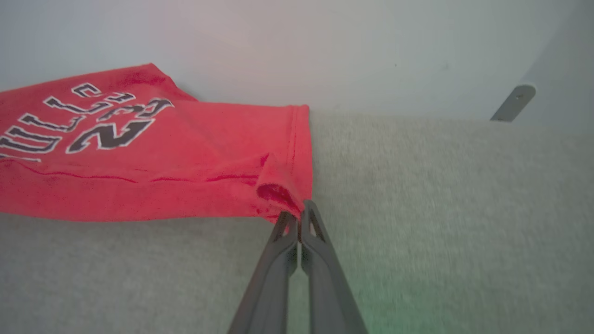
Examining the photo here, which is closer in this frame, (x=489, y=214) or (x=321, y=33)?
(x=489, y=214)

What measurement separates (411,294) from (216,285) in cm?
10.7

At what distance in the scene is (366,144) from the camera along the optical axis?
0.184 metres

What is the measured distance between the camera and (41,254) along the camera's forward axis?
0.474ft

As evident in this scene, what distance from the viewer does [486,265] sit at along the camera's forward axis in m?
0.128

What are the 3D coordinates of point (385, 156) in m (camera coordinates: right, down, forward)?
(0.069, -0.008, 0.176)

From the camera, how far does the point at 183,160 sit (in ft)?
0.597

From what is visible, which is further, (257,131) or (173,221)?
(257,131)

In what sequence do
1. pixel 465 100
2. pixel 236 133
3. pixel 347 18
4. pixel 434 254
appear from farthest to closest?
pixel 465 100 → pixel 347 18 → pixel 236 133 → pixel 434 254

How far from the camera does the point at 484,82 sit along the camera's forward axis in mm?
322

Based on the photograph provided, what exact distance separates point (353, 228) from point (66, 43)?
52.1 cm

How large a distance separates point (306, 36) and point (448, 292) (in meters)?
0.310

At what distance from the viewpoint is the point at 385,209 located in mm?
150

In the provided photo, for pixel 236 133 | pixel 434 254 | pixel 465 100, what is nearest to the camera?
pixel 434 254

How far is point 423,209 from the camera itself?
0.489 feet

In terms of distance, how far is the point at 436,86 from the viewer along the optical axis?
1.111 ft

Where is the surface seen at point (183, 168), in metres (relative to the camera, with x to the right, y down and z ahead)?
(-0.086, 0.001, 0.174)

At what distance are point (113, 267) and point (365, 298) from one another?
150 mm

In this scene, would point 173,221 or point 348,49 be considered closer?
point 173,221

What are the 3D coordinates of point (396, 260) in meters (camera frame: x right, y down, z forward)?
(0.058, 0.054, 0.132)

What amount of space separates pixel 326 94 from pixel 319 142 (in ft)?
0.722

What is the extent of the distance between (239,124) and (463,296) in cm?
20.3

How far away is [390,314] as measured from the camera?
0.384 feet
